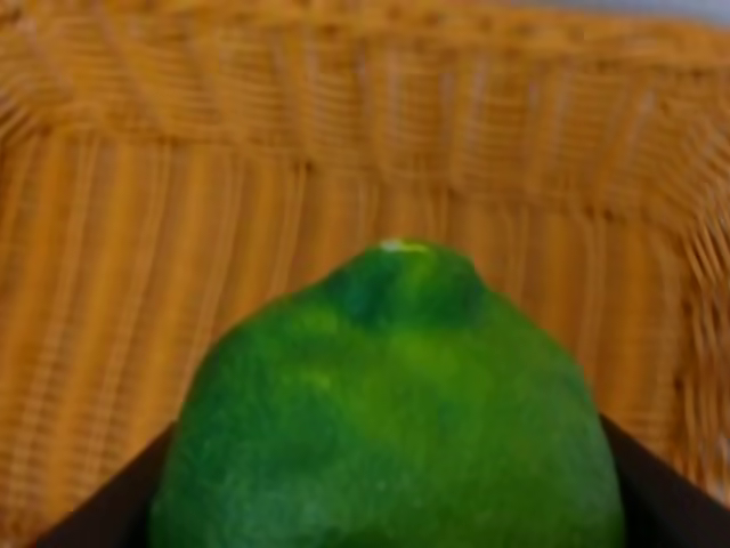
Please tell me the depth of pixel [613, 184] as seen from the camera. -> 0.24 m
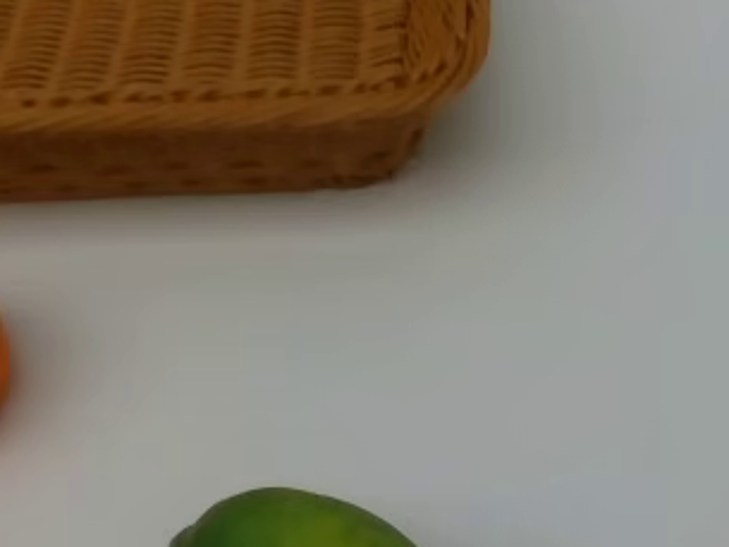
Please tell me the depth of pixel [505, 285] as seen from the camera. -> 0.52 m
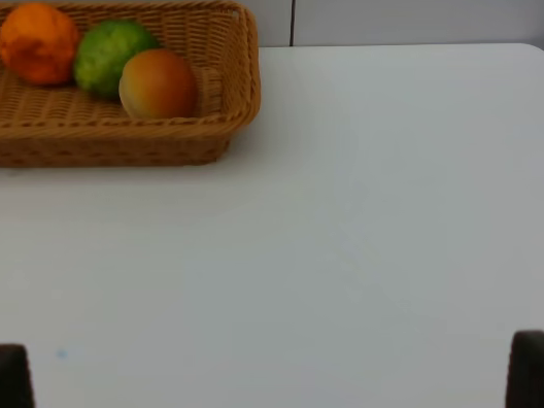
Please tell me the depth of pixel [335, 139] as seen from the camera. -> 0.58 m
